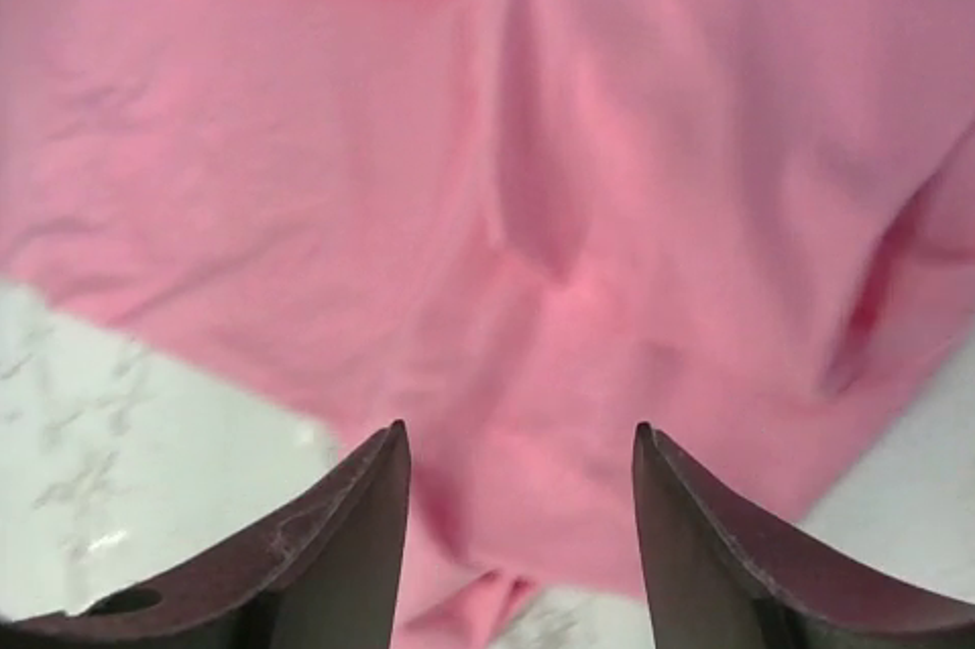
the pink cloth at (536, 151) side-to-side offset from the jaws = 0.006 metres right.
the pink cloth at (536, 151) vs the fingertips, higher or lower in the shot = Higher.
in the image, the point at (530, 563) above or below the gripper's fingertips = Below.
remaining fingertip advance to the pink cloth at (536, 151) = 0.178 metres.
